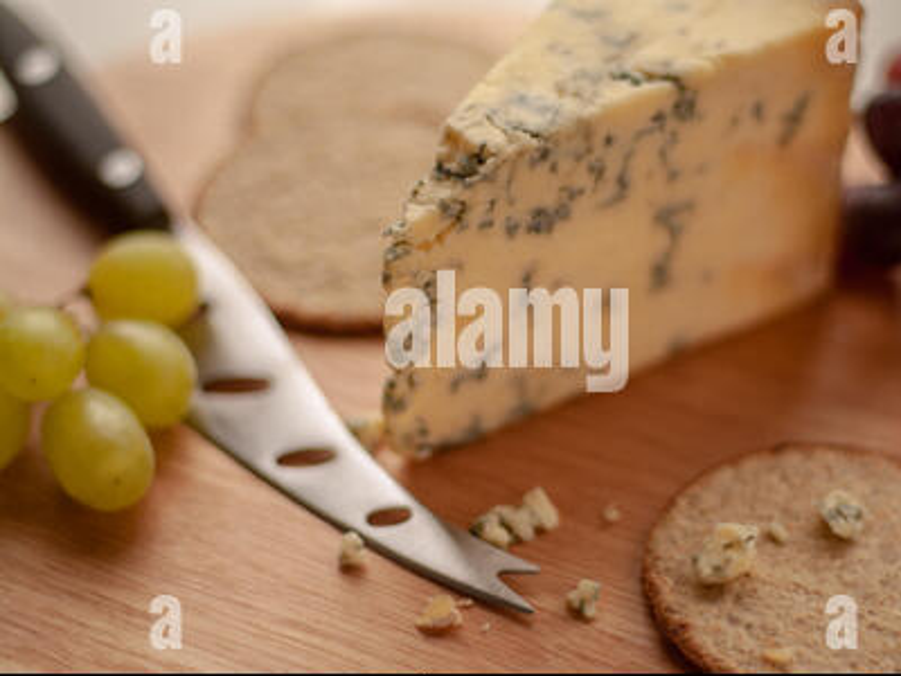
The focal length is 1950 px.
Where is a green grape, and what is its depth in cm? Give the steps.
Position in the image: (97, 449)
Edge pixels: (61, 397), (134, 503)
Span in pixels = √((134 - 61)² + (503 - 397)²) = 129 px
Actual span ≈ 2.2 cm
Depth = focal length · actual span / span in pixels = 1950 · 2.2 / 129 = 33.3 cm
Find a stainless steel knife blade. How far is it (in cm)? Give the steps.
Position in the image: (316, 429)
Edge pixels: (176, 226), (519, 609)
Span in pixels = √((519 - 176)² + (609 - 226)²) = 514 px
Actual span ≈ 9.7 cm
Depth = focal length · actual span / span in pixels = 1950 · 9.7 / 514 = 36.8 cm
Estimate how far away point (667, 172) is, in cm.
36.6
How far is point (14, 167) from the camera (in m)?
0.423
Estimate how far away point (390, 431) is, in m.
0.363
